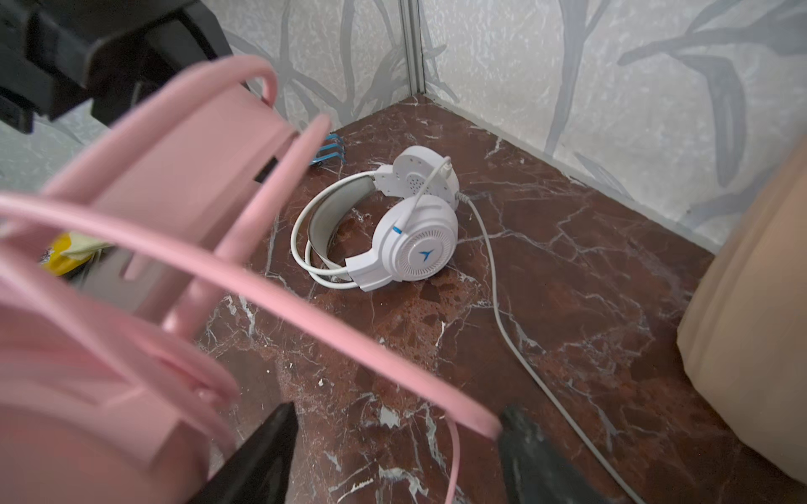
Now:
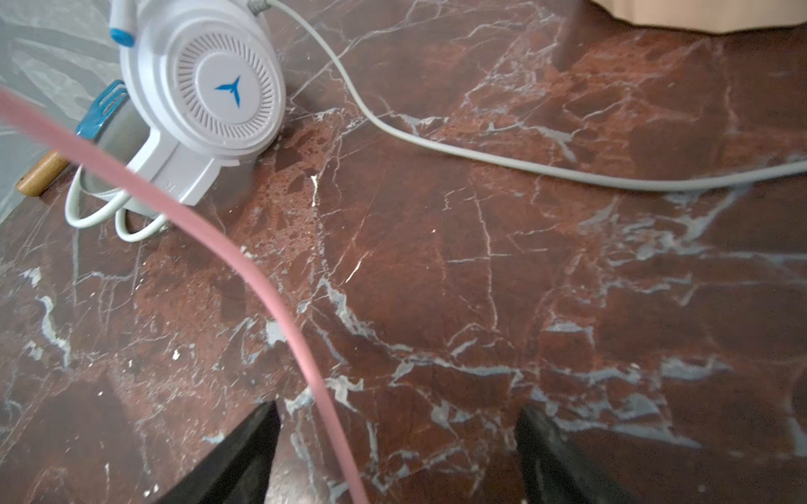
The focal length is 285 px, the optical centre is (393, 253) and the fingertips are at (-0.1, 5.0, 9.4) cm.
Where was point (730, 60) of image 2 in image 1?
[739, 464]
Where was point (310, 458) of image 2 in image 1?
out of view
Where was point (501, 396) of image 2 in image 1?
out of view
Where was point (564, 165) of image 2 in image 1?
[601, 449]
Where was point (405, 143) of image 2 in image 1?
[509, 348]
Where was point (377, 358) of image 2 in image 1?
[441, 483]
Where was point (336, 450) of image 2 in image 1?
out of view
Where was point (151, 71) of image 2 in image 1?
[396, 239]
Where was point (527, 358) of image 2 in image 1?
out of view
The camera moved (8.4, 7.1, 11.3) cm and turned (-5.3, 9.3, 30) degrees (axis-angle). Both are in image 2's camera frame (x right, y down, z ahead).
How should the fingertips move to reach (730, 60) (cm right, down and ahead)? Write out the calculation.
Same point in image 1: (739, 464)
Lens distortion: small, but non-square pixels can throw off triangulation
Depth by eye ≈ 13.3 cm
Right of the camera ≈ 15.8 cm
Down from the camera ≈ -8.5 cm
Offset = (right, down, depth) − fingertips = (15.8, -8.5, 13.3) − (-0.1, 5.0, 9.4) = (15.9, -13.5, 3.9) cm
Is that point where the fingertips would close? no
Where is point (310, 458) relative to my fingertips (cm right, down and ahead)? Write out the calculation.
Same point in image 1: out of view, so can't triangulate
Depth by eye ≈ 12.6 cm
Right of the camera ≈ -3.7 cm
Down from the camera ≈ 8.5 cm
Offset = (right, down, depth) − fingertips = (-3.7, 8.5, 12.6) − (-0.1, 5.0, 9.4) = (-3.6, 3.5, 3.2) cm
Is that point where the fingertips would close? no
